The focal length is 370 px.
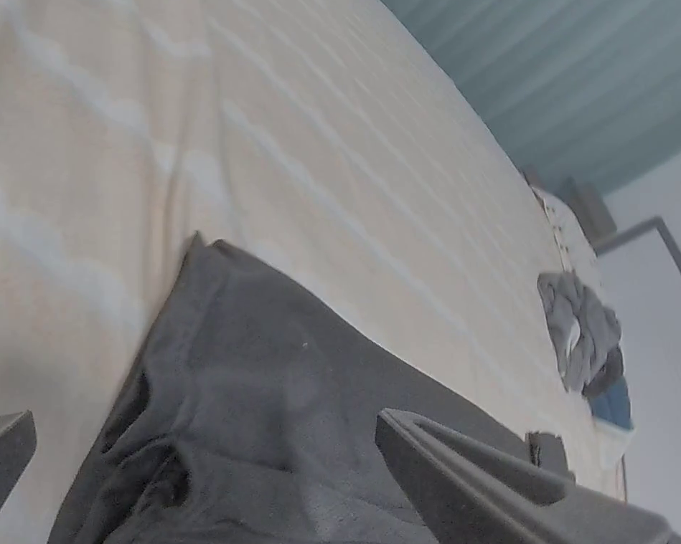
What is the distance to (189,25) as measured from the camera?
203 millimetres

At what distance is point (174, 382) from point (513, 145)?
1.878m

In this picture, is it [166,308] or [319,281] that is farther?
[319,281]

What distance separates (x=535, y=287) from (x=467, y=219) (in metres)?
0.306

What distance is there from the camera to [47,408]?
8.5 centimetres

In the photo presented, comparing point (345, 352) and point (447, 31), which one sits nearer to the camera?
point (345, 352)

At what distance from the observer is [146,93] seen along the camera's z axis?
15.6 cm

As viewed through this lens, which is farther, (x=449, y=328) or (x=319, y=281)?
(x=449, y=328)

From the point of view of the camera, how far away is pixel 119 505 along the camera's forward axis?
8.4 cm

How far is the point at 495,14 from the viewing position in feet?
4.139

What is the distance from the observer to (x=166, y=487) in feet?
0.316

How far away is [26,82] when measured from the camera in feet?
0.344

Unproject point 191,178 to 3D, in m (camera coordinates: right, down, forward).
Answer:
(-0.067, -0.044, 0.158)

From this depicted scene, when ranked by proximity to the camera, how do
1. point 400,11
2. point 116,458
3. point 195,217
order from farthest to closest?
1. point 400,11
2. point 195,217
3. point 116,458

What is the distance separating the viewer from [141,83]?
0.155 metres

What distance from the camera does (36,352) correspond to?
0.285 ft

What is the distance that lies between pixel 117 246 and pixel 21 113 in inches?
2.75

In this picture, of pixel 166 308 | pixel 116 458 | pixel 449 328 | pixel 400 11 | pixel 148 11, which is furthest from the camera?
pixel 400 11

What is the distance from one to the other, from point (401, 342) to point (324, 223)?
3.71 inches

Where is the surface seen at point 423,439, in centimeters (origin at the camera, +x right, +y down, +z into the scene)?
(2.1, 3.8, 8.6)

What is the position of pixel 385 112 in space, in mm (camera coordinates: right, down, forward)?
(61, -186, 435)

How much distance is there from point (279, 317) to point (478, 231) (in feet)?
1.444

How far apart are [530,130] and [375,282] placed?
5.584 feet
